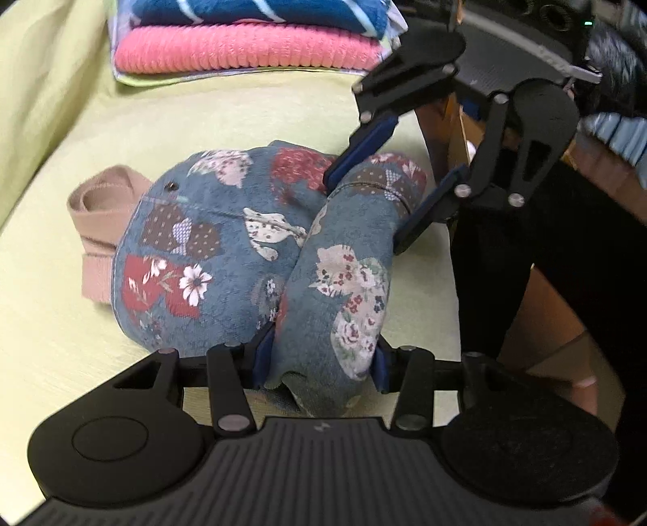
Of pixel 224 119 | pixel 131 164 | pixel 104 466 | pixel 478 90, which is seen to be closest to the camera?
pixel 104 466

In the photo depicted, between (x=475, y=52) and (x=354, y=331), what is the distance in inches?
5.97

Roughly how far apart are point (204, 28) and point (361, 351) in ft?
1.791

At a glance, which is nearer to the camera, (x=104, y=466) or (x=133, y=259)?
(x=104, y=466)

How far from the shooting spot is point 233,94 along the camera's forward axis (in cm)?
37.6

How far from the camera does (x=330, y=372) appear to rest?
0.112 meters

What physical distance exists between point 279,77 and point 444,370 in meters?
0.482

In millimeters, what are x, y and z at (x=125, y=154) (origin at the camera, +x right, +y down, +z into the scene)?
(-236, -130, 284)

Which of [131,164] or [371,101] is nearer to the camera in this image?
[371,101]

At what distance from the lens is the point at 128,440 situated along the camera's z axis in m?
0.047

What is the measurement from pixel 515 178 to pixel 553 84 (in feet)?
0.194

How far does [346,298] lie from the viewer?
0.392ft

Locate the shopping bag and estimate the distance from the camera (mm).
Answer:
[210, 251], 140 mm

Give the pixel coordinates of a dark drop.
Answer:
(546, 263)

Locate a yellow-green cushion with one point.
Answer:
(60, 344)

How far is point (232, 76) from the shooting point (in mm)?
427

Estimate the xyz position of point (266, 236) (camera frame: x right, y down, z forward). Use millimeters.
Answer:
(-29, -13, 148)

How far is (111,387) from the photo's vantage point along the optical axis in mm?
63

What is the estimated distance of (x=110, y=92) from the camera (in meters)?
0.408

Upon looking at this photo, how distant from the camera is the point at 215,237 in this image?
0.144m
